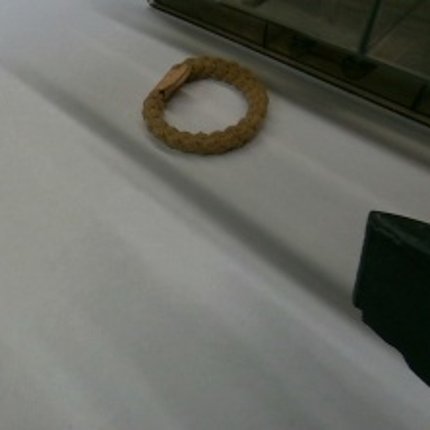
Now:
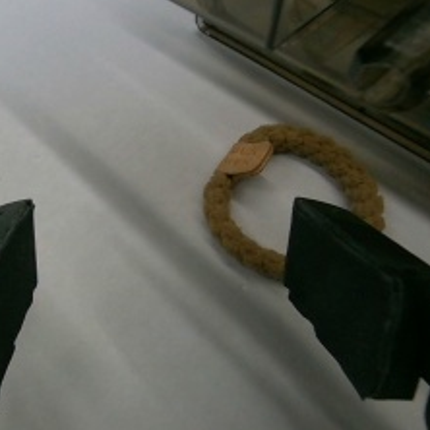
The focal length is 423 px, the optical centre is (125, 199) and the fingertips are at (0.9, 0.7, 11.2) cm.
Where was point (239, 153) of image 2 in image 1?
[168, 77]
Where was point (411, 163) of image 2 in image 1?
[301, 79]
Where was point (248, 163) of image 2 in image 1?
[172, 80]
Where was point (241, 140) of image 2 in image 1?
[171, 69]
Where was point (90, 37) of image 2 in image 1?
[67, 18]
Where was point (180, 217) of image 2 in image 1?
[127, 123]
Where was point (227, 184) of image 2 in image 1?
[159, 97]
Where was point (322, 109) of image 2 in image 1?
[238, 49]
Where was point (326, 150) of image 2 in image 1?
[232, 70]
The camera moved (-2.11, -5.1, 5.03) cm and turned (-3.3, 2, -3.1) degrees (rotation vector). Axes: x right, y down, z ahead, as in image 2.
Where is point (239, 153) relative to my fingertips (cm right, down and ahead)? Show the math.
Same point in image 1: (168, 77)
Lens distortion: small
With the camera's turn undone = (168, 77) rotated by (3.3, -2, 3.1) degrees = (161, 53)
Parallax in y = 53 - 153 = -100 px
Pixels from centre = 53 - 199 = -146 px
Depth = (focal length * move down - pixels from centre * move ahead) / parallax = (423 * (-5.1) - (-146) * 5.03) / (-100) = (-2157.3 - (-734.38)) / (-100) = -1422.92 / (-100) = 14.2 cm
Right of the camera = (x - centre x) * depth / focal length = (239 - 125) * 14.2 / 423 = 3.8 cm
Down from the camera = (y - centre y) * depth / focal length = (153 - 199) * 14.2 / 423 = -1.5 cm
From the fingertips = (right, down, depth) - fingertips = (3.8, -1.5, 14.2) - (0.9, 0.7, 11.2) = (2.9, -2.2, 3.0) cm
Is that point where the fingertips would close? no
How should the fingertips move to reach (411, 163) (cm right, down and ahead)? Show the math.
Same point in image 1: (301, 79)
Lens distortion: small
With the camera's turn undone = (301, 79) rotated by (3.3, -2, 3.1) degrees = (294, 64)
Parallax in x = 294 - 411 = -117 px
Pixels from centre = 294 - 125 = 169 px
Depth = (focal length * move right - pixels from centre * move ahead) / parallax = (423 * (-2.11) - 169 * 5.03) / (-117) = (-892.53 - 850.07) / (-117) = -1742.6 / (-117) = 14.9 cm
Right of the camera = (x - centre x) * depth / focal length = (411 - 125) * 14.9 / 423 = 10.1 cm
Down from the camera = (y - centre y) * depth / focal length = (163 - 199) * 14.9 / 423 = -1.3 cm
From the fingertips = (right, down, depth) - fingertips = (10.1, -1.3, 14.9) - (0.9, 0.7, 11.2) = (9.2, -2.0, 3.7) cm
Is that point where the fingertips would close? no
